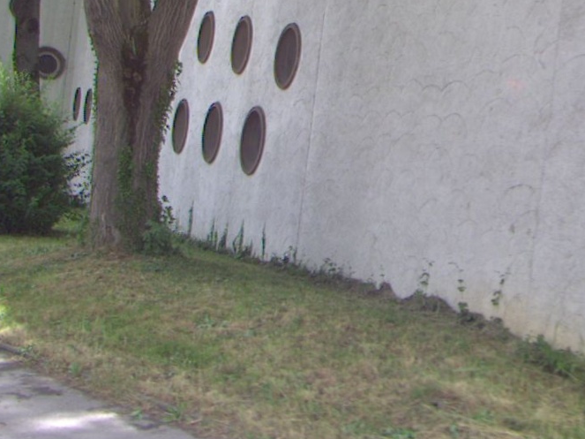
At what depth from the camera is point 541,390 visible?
549 centimetres

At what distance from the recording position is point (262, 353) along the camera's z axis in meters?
6.23

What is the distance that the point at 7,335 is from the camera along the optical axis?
714cm

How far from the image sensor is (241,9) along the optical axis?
47.2 feet

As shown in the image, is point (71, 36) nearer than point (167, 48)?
No

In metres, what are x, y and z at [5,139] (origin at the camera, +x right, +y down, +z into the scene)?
(-3.81, -1.05, 12.75)

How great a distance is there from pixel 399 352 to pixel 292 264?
4.98 metres

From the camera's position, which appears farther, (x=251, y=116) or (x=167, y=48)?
(x=251, y=116)

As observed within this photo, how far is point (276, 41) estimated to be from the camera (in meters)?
12.7

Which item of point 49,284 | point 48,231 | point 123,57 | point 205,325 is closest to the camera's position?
point 205,325

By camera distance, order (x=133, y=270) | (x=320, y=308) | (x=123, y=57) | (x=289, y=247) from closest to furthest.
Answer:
1. (x=320, y=308)
2. (x=133, y=270)
3. (x=123, y=57)
4. (x=289, y=247)

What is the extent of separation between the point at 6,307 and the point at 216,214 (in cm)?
678

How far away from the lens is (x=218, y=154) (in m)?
14.6

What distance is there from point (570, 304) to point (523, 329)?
2.51ft

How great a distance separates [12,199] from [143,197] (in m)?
3.62

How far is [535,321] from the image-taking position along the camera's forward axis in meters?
6.42

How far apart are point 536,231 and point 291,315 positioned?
2066 mm

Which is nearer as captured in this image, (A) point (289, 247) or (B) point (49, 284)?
(B) point (49, 284)

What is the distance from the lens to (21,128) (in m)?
13.0

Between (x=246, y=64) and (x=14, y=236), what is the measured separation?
406cm

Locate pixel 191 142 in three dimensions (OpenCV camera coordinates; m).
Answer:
(-1.76, -1.32, 16.24)

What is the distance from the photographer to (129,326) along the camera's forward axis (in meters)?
7.18

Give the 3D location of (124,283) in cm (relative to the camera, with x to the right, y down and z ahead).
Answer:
(-150, 57, 840)
